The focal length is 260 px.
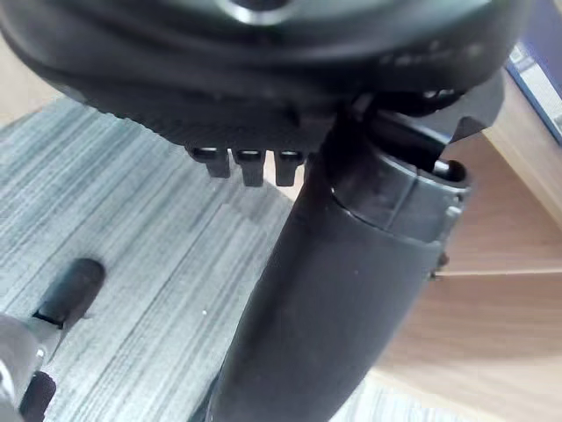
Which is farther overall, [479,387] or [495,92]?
[479,387]

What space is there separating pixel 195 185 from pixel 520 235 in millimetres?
700

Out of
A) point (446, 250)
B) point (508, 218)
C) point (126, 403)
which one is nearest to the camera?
point (126, 403)

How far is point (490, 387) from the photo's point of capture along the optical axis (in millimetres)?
469

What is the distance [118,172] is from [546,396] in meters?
0.851

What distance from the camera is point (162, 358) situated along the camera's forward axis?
0.512m

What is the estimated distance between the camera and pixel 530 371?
0.430m

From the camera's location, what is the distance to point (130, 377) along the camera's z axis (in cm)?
48.5

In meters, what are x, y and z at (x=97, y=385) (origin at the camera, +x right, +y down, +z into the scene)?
(-0.343, 0.286, 0.462)

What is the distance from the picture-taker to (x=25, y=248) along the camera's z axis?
45.3 cm

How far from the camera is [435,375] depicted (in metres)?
0.558

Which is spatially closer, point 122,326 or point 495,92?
point 495,92

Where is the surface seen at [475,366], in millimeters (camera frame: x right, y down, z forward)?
(355, 275, 504)

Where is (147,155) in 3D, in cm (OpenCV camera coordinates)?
(-31.0, -14.6, 56.7)

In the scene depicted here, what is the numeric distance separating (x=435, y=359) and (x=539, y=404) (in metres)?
0.187

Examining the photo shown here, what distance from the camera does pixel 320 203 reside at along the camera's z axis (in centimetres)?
5.1

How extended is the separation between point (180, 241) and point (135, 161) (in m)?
0.191

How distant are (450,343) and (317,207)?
66.4 cm

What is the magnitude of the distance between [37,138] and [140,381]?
0.491 meters

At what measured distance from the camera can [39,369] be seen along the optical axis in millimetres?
373

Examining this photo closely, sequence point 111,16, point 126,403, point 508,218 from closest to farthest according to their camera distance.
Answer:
point 111,16, point 126,403, point 508,218

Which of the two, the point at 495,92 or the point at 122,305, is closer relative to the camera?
the point at 495,92

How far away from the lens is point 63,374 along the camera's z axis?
0.444 meters
